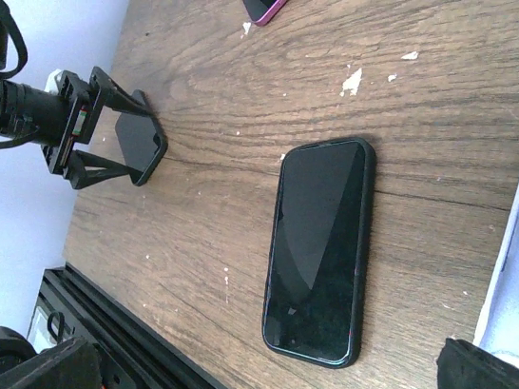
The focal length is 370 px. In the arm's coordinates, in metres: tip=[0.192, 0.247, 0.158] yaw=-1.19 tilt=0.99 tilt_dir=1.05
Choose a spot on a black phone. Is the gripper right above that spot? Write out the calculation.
Black phone: at (315, 285)
Spot straight below the gripper: (454, 349)
Error right in the picture ≈ -0.079 m
Error up in the picture ≈ 0.039 m
Picture right, in the arm's axes = (cos(yaw), sin(yaw)) = (cos(-1.19), sin(-1.19)) = (0.372, -0.928)
Picture up, in the arm's axes = (-sin(yaw), cos(yaw)) = (0.928, 0.372)
Move = error right × picture right + error up × picture up = -0.079 × (0.372, -0.928) + 0.039 × (0.928, 0.372) = (0.007, 0.088) m
New position = tip + move = (0.192, 0.247) + (0.007, 0.088) = (0.199, 0.335) m
Distance to move = √(0.007² + 0.088²) = 0.088 m
Lined up (within 0.02 m)? 0.088 ≥ 0.02, so no
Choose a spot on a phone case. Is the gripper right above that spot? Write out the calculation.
Phone case: at (355, 340)
Spot straight below the gripper: (454, 349)
Error right in the picture ≈ -0.054 m
Error up in the picture ≈ 0.004 m
Picture right, in the arm's axes = (cos(yaw), sin(yaw)) = (cos(-1.19), sin(-1.19)) = (0.372, -0.928)
Picture up, in the arm's axes = (-sin(yaw), cos(yaw)) = (0.928, 0.372)
Move = error right × picture right + error up × picture up = -0.054 × (0.372, -0.928) + 0.004 × (0.928, 0.372) = (-0.016, 0.052) m
New position = tip + move = (0.192, 0.247) + (-0.016, 0.052) = (0.176, 0.299) m
Distance to move = √((-0.016)² + 0.052²) = 0.054 m
Lined up (within 0.02 m)? 0.054 ≥ 0.02, so no
